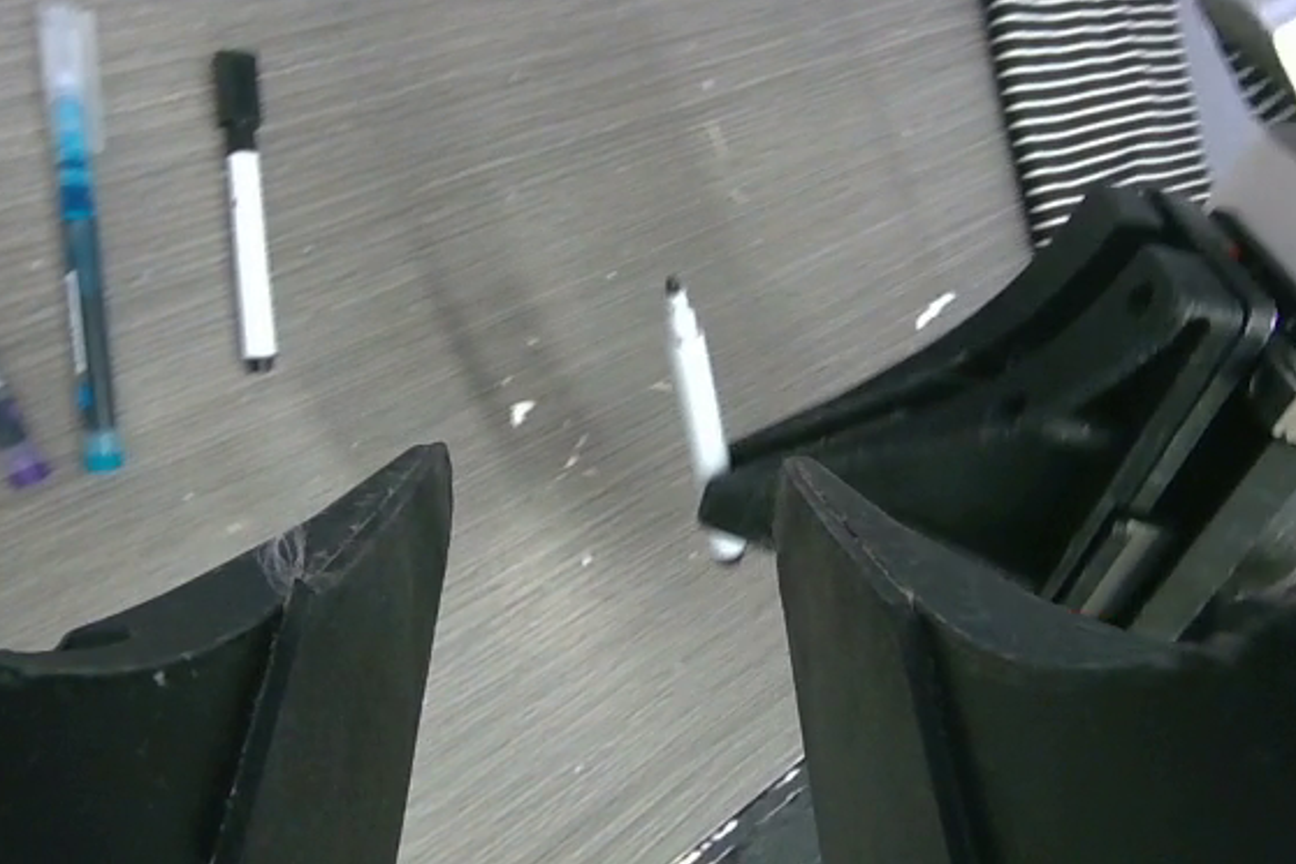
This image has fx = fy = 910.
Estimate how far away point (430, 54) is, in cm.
33.5
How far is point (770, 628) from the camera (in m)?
0.391
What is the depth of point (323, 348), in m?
0.307
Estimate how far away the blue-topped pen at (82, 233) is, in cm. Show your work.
Actual span ≈ 14.0 cm
Edges: (64, 6), (101, 471)
Span in pixels = sqrt((101 - 64)^2 + (471 - 6)^2) = 466 px
Depth = focal length * actual span / span in pixels = 910 * 14.0 / 466 = 27.3 cm
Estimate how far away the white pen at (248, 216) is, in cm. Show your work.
Actual span ≈ 10.3 cm
Edges: (233, 51), (262, 369)
Span in pixels = sqrt((262 - 233)^2 + (369 - 51)^2) = 319 px
Depth = focal length * actual span / span in pixels = 910 * 10.3 / 319 = 29.4 cm
